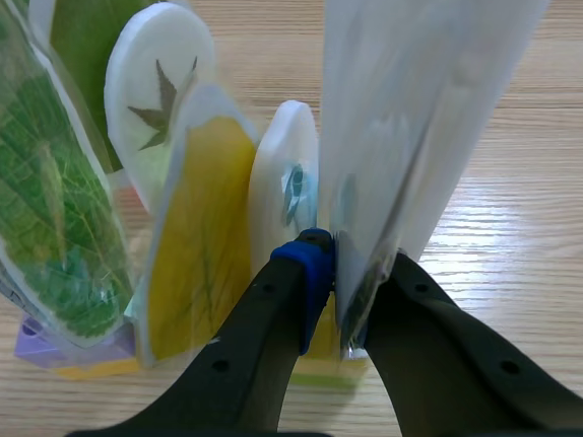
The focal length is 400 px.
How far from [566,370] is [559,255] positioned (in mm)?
55

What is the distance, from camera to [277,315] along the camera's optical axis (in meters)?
0.08

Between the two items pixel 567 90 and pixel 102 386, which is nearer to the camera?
pixel 102 386

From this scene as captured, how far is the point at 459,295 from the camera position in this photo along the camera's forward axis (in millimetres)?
176

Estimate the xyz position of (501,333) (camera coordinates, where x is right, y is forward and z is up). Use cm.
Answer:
(9.0, 16.6, -4.9)

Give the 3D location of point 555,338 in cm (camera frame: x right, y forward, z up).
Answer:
(11.3, 16.4, -5.1)

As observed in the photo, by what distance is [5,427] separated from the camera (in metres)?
0.15

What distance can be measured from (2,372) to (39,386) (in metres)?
0.02

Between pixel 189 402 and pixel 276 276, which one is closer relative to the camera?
pixel 189 402

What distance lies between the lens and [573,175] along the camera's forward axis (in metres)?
0.21

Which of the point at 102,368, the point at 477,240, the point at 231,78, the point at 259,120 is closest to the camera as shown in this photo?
the point at 102,368

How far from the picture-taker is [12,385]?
6.40 inches

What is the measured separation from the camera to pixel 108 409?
156 mm

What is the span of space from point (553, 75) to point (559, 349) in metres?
0.18

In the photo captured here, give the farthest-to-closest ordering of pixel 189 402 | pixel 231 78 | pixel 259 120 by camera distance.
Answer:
pixel 231 78
pixel 259 120
pixel 189 402

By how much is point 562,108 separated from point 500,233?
0.11 m

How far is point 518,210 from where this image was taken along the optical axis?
0.655ft

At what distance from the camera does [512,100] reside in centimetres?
24.3

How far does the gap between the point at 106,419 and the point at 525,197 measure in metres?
0.22

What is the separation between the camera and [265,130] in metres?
0.24

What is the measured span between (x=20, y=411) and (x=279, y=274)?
13.4 centimetres

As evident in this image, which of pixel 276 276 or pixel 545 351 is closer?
pixel 276 276

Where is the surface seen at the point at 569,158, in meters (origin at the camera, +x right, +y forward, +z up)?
(0.155, 0.217, 0.033)
